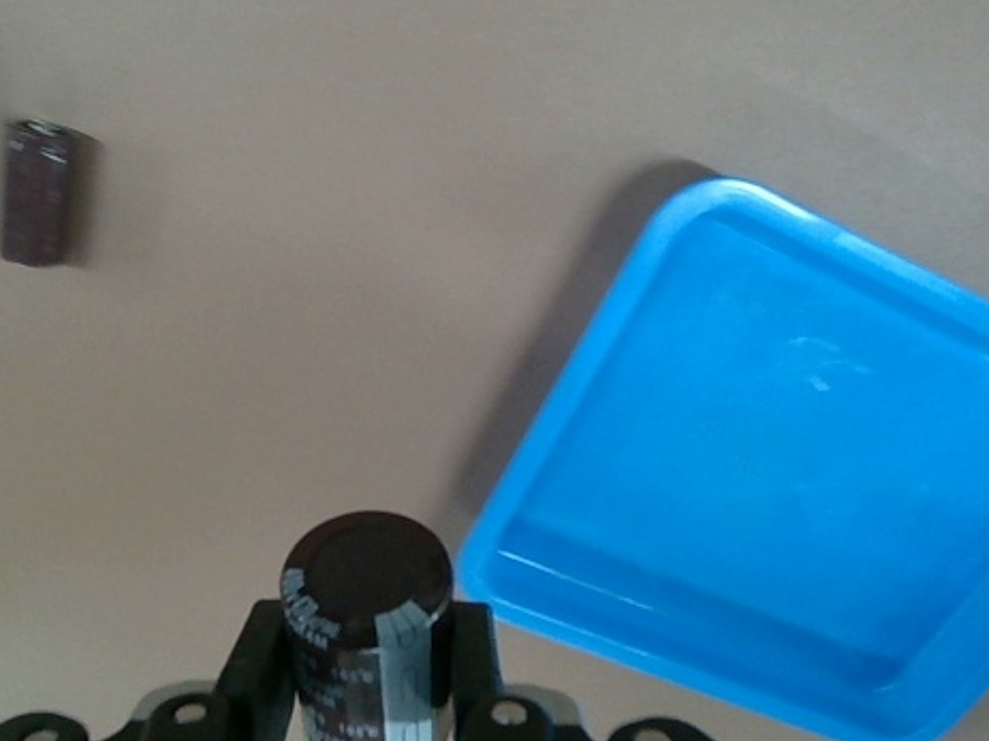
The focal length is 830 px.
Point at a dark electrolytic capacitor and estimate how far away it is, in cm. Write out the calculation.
Location: (366, 680)
Edge pixels: (291, 650), (449, 650)
Span in the image = 449 - 291 = 158 px
Physical span ≈ 2.6 cm
Depth = focal length * physical span / span in the image = 830 * 2.6 / 158 = 13.7 cm
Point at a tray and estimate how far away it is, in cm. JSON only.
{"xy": [799, 466], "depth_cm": 45.6}
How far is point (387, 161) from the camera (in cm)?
39.0
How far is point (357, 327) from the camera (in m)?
0.422
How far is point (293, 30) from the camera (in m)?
0.367
